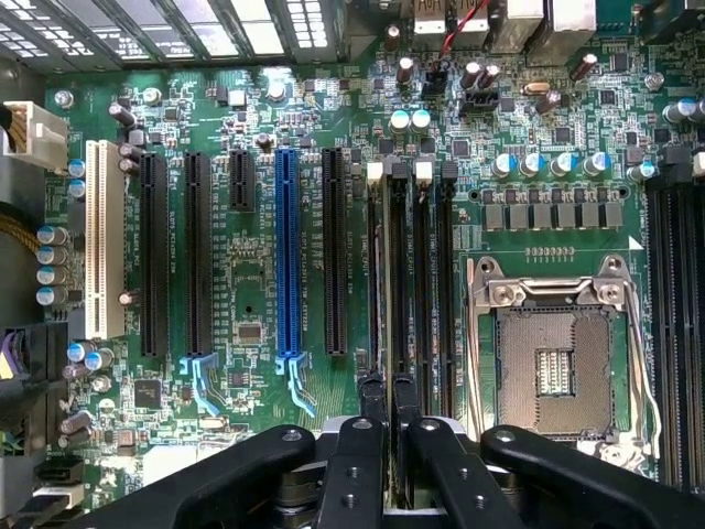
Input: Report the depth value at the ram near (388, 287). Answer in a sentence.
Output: From where the picture was taken, the ram near (388, 287) is about 19.1 centimetres away.
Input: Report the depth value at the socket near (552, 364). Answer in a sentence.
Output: From where the picture was taken, the socket near (552, 364) is about 18.9 centimetres away.
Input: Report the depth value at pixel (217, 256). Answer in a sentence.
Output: From where the picture was taken, pixel (217, 256) is about 19.8 centimetres away.
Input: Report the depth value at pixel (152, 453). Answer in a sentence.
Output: From where the picture was taken, pixel (152, 453) is about 18.8 centimetres away.
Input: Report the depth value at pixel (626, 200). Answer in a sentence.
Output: From where the picture was taken, pixel (626, 200) is about 19.2 centimetres away.
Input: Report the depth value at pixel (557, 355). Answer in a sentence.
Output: From where the picture was taken, pixel (557, 355) is about 18.9 centimetres away.
